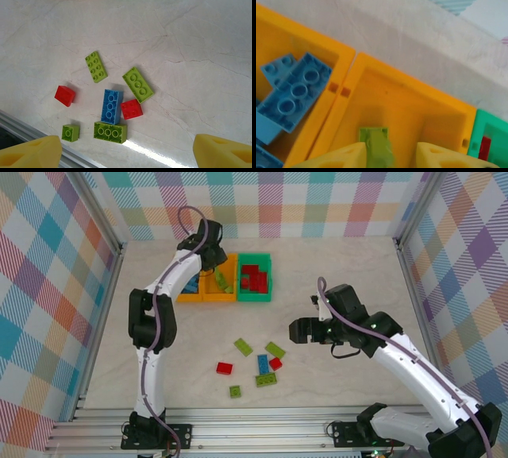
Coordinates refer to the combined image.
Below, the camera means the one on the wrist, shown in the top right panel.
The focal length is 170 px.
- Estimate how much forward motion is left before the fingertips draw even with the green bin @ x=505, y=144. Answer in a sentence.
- For the fingertips to be even with the green bin @ x=505, y=144, the arm must advance 8.7 cm.
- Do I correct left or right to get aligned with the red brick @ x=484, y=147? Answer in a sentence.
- From the hand's current position, the red brick @ x=484, y=147 is to the right.
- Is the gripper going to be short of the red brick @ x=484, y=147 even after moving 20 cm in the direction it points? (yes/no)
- no
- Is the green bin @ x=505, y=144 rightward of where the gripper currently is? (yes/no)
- yes
